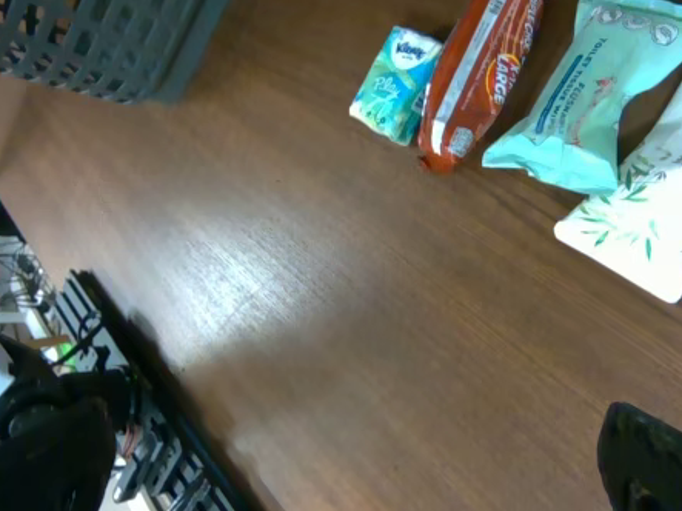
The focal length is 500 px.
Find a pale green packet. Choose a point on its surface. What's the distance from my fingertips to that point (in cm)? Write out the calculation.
Where the fingertips would meet: at (353, 428), depth ~ 9.5 cm
Pale green packet: at (641, 33), depth ~ 26.8 cm
Ahead = object depth - fingertip depth = 26.8 - 9.5 = 17.3 cm
Right of the fingertips ~ 15.5 cm
Down from the fingertips ~ -14.9 cm
Total distance = sqrt(ahead**2 + right**2 + down**2) = sqrt(17.3**2 + 15.5**2 + (-14.9)**2) = 27.6 cm
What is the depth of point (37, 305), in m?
2.422
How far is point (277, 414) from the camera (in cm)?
43.1
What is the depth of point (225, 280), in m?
0.486
